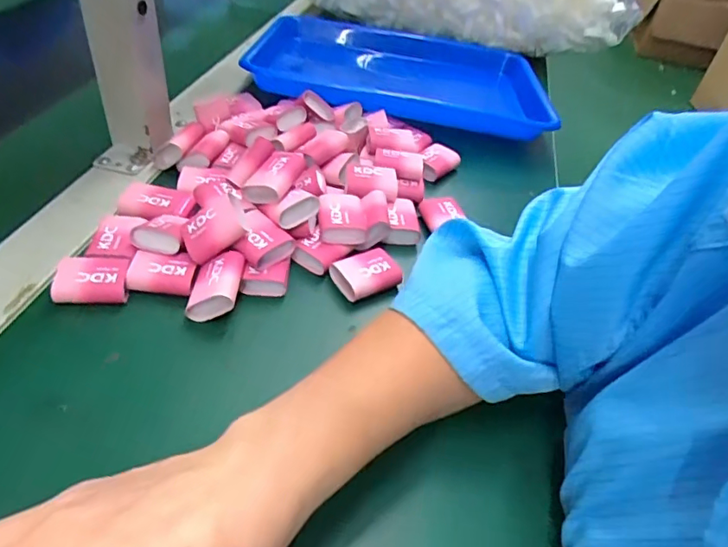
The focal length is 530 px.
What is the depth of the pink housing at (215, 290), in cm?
34.8
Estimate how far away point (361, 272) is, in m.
0.38
